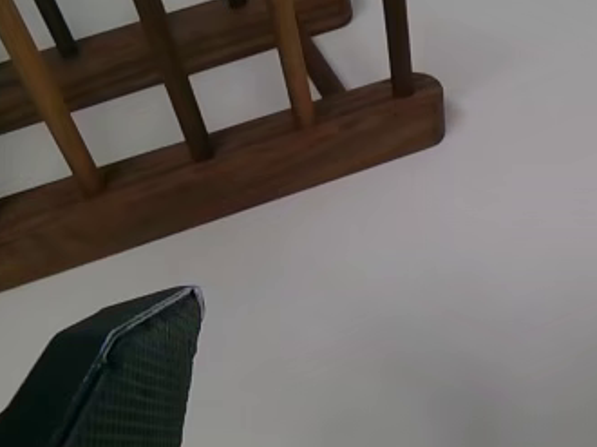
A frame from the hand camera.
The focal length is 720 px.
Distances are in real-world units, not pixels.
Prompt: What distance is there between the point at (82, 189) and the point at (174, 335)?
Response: 158 millimetres

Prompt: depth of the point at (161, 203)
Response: About 244 millimetres from the camera.

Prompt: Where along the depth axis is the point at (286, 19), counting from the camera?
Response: The point at (286, 19) sits about 219 millimetres away.

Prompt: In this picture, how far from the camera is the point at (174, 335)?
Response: It's about 92 millimetres away.

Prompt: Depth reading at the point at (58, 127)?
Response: It's roughly 221 millimetres from the lens.

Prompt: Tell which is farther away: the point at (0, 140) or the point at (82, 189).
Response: Probably the point at (0, 140).

